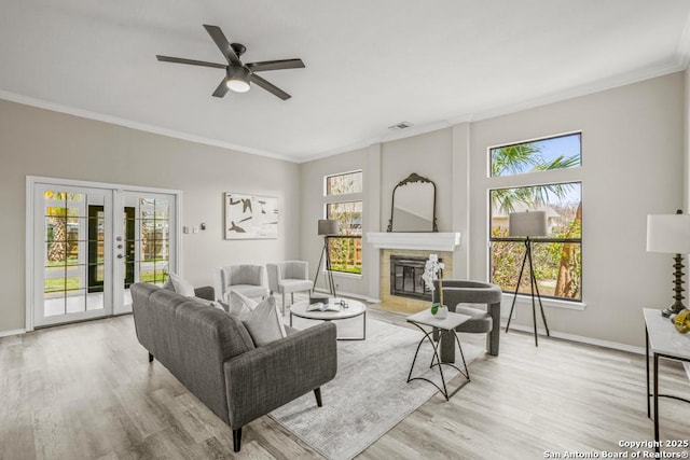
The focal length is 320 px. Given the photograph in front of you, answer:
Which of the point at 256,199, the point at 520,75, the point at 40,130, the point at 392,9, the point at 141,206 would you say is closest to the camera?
the point at 392,9

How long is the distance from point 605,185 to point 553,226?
684 mm

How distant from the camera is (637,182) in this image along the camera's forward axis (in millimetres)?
3340

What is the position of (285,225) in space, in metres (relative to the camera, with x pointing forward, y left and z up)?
(6.87, 1.30, 0.09)

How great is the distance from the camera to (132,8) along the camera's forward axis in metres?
2.32

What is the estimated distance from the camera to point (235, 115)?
4512mm

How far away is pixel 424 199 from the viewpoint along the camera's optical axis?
505cm

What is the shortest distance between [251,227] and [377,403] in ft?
15.0

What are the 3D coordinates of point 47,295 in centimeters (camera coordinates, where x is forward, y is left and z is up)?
(418, 394, -87)

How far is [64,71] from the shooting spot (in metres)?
3.26

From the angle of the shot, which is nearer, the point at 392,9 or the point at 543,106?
the point at 392,9

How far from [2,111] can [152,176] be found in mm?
1703

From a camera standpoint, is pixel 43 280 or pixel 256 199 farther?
pixel 256 199

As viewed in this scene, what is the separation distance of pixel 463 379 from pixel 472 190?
2.72 m

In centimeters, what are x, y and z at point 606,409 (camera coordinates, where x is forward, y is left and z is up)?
(229, -190, -131)

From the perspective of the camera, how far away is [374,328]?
4172 millimetres

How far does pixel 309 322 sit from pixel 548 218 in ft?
11.3

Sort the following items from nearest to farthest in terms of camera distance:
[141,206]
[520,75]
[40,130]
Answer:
1. [520,75]
2. [40,130]
3. [141,206]

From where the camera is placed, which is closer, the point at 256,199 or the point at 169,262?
the point at 169,262

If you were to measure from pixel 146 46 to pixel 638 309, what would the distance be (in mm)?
5514

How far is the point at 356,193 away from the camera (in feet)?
20.1

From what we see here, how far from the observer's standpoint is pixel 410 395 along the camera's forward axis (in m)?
2.48

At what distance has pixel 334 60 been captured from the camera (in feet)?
10.1
